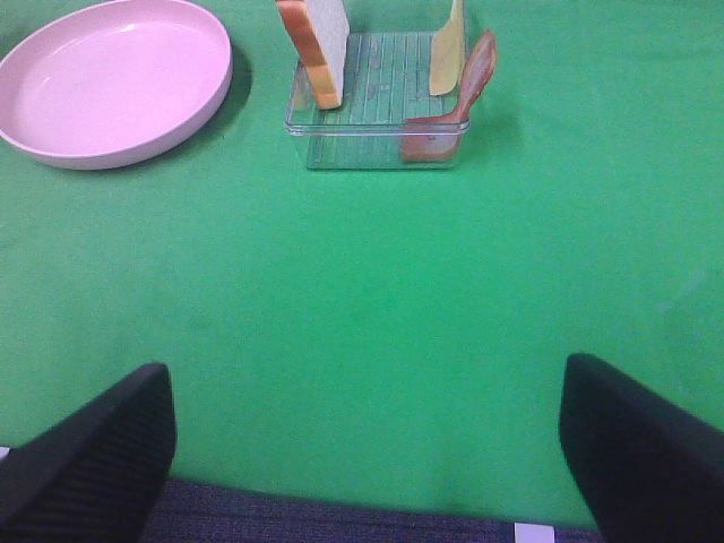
For the point at (355, 242) and the point at (10, 67), whose distance to the camera is larger?

The point at (10, 67)

Give me the range from the camera to the point at (490, 44). No need to be exact.

14 inches

What is the Euclidean distance between the point at (10, 67) and the point at (44, 410)? No need to be exact.

13 inches

In terms of depth, which comes first from the camera: the point at (536, 199) or the point at (44, 410)?

The point at (44, 410)

Which has the larger depth value, the point at (279, 119) or the point at (18, 270)?

The point at (279, 119)

What is the direct line distance between the point at (490, 44) and the point at (355, 242)? No need to be exact.

6 inches

